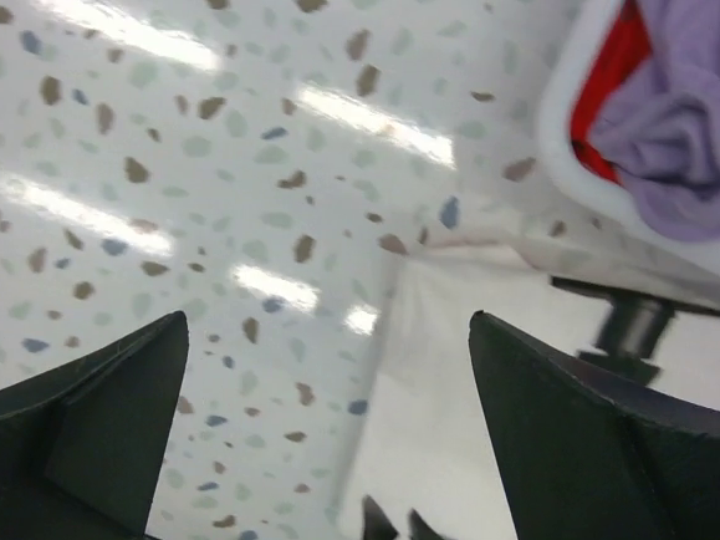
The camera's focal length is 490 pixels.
Left of the end effector or right of it, where's the cloth at (658, 127)? Tell me briefly.

The cloth at (658, 127)? right.

What's the approach distance from the fingertips to the cloth at (658, 127) (cm)? Tell me briefly.

The cloth at (658, 127): 10.7 cm.

